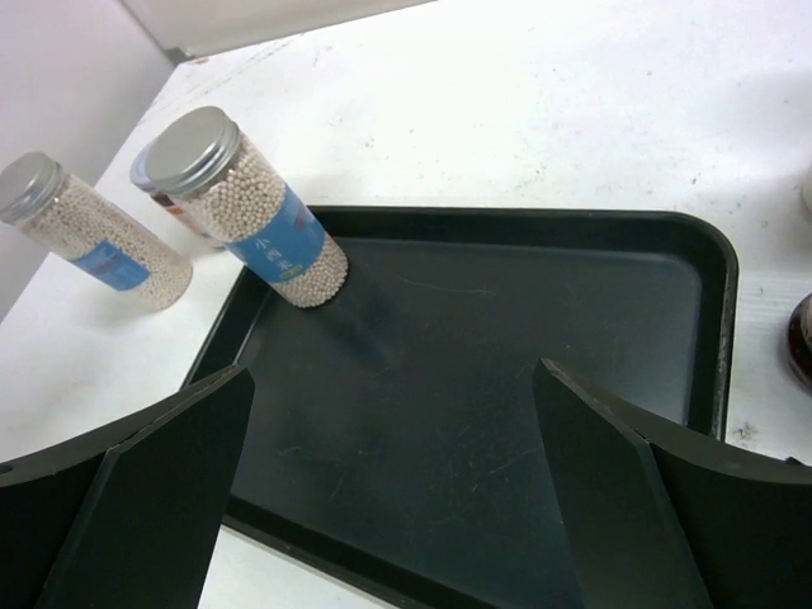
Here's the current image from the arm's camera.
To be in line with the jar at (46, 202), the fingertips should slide ten inches to the left.
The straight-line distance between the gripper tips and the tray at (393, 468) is seven inches.
